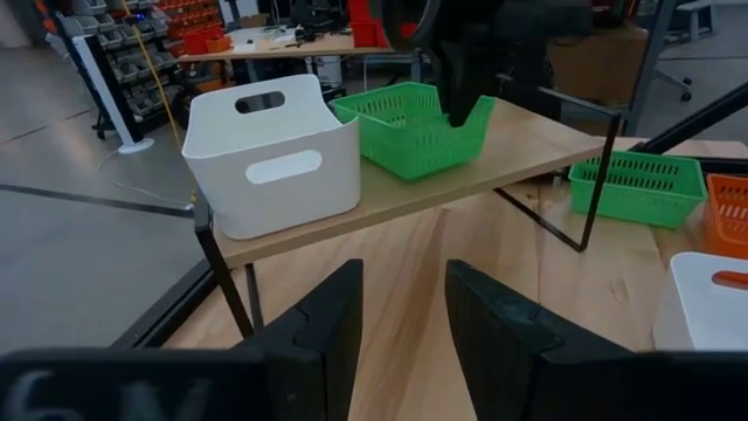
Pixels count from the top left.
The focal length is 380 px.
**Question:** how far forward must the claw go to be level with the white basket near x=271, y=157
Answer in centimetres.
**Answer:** 17 centimeters

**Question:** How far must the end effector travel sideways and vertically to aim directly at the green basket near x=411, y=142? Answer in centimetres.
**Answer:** 2 centimeters right; 0 centimeters up

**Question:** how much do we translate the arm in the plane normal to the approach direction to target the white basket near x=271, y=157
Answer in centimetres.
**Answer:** 9 centimeters left; 0 centimeters up

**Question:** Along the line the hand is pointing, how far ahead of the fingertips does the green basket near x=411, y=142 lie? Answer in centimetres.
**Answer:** 24 centimeters

